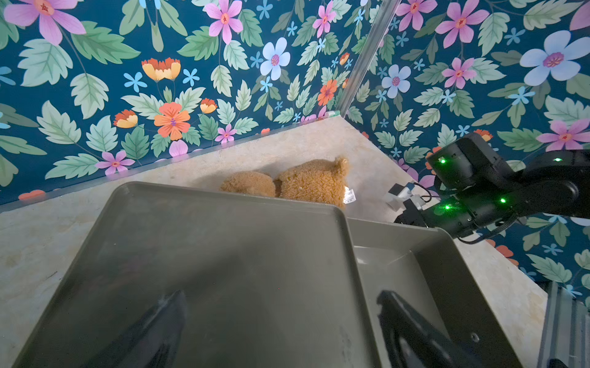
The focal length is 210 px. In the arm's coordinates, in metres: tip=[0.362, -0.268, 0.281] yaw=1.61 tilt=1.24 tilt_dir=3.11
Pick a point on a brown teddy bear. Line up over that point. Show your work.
Brown teddy bear: at (314, 182)
Spot straight below the gripper: (266, 329)
Offset right in the picture ≈ 0.077 m
Offset up in the picture ≈ 0.213 m
Picture right, in the arm's axes = (cos(yaw), sin(yaw)) = (cos(1.61), sin(1.61)) = (-0.039, 0.999)
Picture up, in the arm's axes = (-sin(yaw), cos(yaw)) = (-0.999, -0.039)
Move = offset right × picture right + offset up × picture up = 0.077 × (-0.039, 0.999) + 0.213 × (-0.999, -0.039) = (-0.216, 0.069) m
New position = tip + move = (0.362, -0.268) + (-0.216, 0.069) = (0.146, -0.199) m
Length of the move = √((-0.216)² + 0.069²) = 0.227 m
Lined up already (within 0.02 m)? 0.227 ≥ 0.02, so no
